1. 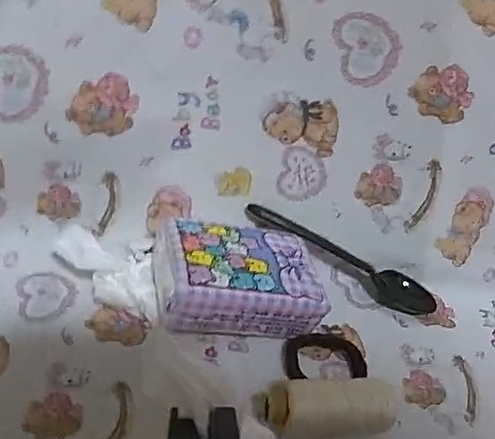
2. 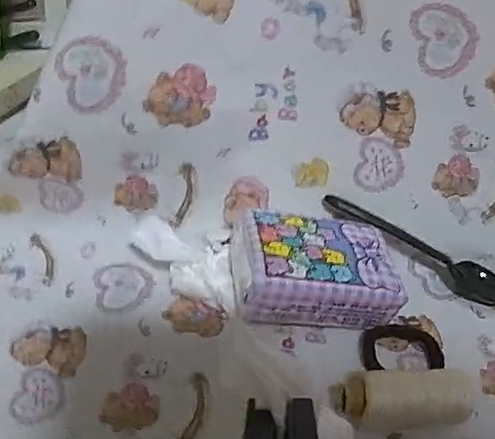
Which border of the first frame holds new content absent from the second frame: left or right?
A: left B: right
B
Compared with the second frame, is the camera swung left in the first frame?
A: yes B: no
B
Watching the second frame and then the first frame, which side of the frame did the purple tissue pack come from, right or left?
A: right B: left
A
